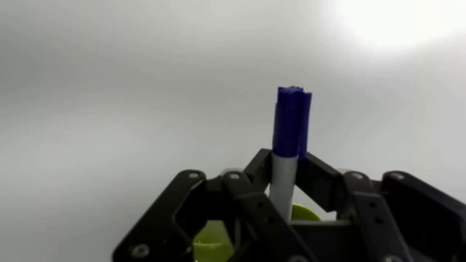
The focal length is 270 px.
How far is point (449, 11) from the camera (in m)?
0.468
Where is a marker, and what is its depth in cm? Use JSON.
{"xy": [293, 100], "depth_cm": 13.6}
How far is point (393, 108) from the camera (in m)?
0.392
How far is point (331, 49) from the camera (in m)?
0.363
